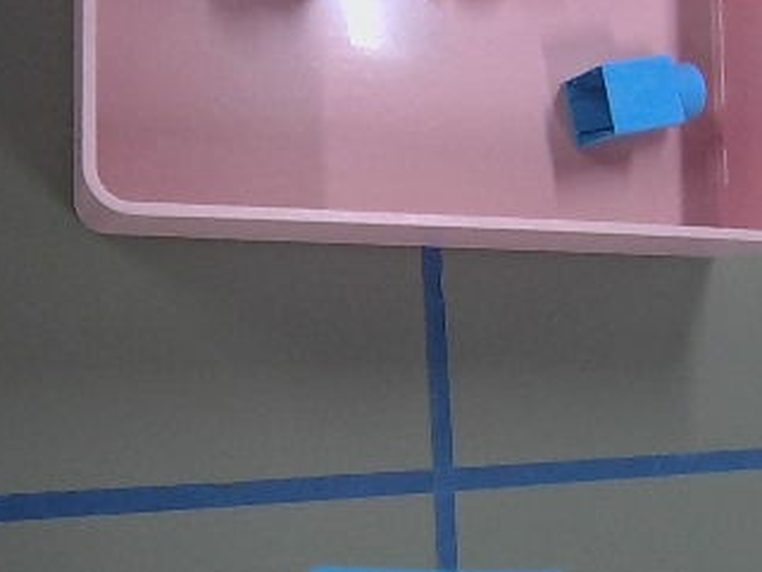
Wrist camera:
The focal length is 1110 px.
**Question:** need width of the small blue block at pixel (629, 96)
I need it in inches.
**Answer:** 1.2

**Question:** how long the small blue block at pixel (629, 96) in real life
I need it in inches.
**Answer:** 2.4

**Question:** What depth would a depth sensor at the camera report for the small blue block at pixel (629, 96), in inches?
**Answer:** 18.8

